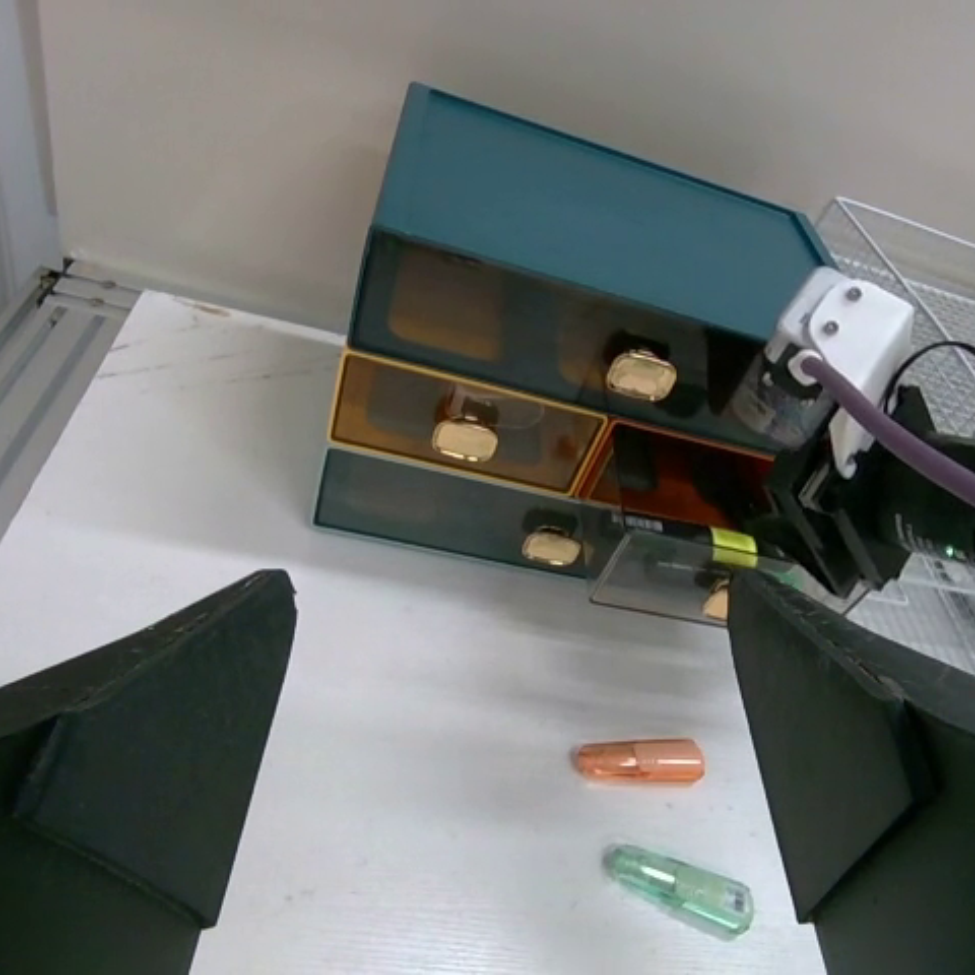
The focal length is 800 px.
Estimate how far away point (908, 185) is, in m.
0.676
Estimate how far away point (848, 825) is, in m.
0.093
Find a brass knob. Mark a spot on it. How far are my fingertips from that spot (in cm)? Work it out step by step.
Where the fingertips would meet: pixel (504, 585), depth ~ 14.9 cm
Brass knob: pixel (640, 374), depth ~ 45.5 cm
Ahead = object depth - fingertip depth = 45.5 - 14.9 = 30.6 cm
Right of the fingertips ~ 6.6 cm
Down from the fingertips ~ -8.7 cm
Total distance = sqrt(ahead**2 + right**2 + down**2) = sqrt(30.6**2 + 6.6**2 + (-8.7)**2) = 32.5 cm
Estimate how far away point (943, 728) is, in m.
0.073
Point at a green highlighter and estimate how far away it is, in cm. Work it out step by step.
Position in the image: (689, 892)
Edge pixels: (604, 858), (753, 918)
Size in pixels = sqrt((753 - 604)**2 + (918 - 858)**2) = 161 px
Actual size ~ 8.9 cm
Depth = focal length * actual size / size in pixels = 800 * 8.9 / 161 = 44.2 cm
